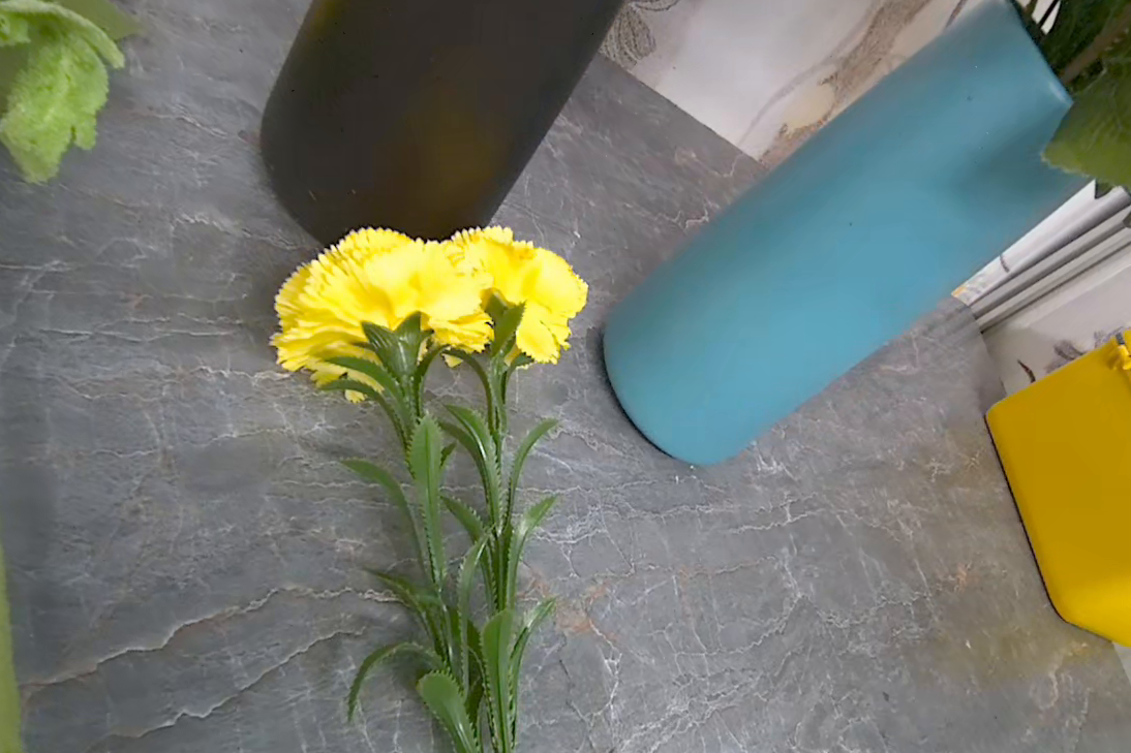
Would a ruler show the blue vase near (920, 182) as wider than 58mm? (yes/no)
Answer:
Yes
